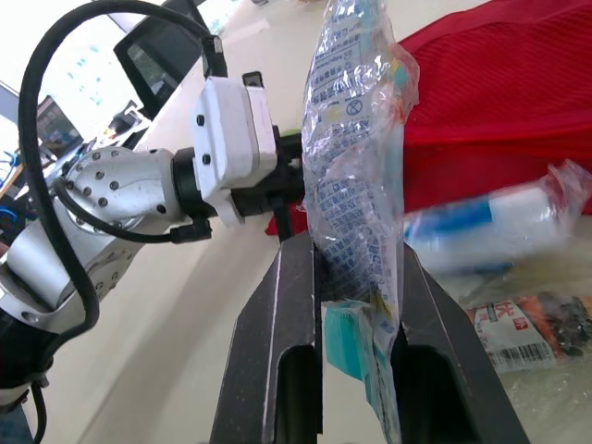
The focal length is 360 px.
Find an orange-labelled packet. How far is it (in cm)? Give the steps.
Location: (527, 324)
Edge pixels: (527, 297), (542, 366)
Apparent size = sqrt((542 - 527)^2 + (366 - 297)^2) = 71 px
Real size: about 2.5 cm
Distance from the camera = focal length * real size / apparent size = 360 * 2.5 / 71 = 12.7 cm
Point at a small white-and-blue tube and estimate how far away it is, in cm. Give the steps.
Location: (499, 223)
Edge pixels: (493, 191), (516, 259)
Apparent size = sqrt((516 - 493)^2 + (259 - 191)^2) = 72 px
Real size: about 3.5 cm
Distance from the camera = focal length * real size / apparent size = 360 * 3.5 / 72 = 17.5 cm
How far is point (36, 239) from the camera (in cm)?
21.9
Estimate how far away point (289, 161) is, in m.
0.22
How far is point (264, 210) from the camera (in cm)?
23.4
